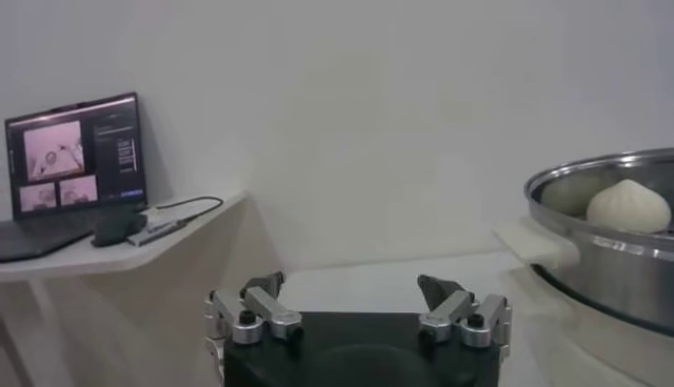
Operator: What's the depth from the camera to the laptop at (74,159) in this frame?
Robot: 80.2 centimetres
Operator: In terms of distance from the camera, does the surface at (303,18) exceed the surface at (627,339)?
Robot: Yes
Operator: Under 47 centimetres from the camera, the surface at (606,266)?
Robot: Yes
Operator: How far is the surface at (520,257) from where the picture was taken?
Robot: 29.5 centimetres
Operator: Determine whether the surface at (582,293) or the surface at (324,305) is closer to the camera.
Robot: The surface at (582,293)
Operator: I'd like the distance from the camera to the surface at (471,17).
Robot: 63.3 centimetres
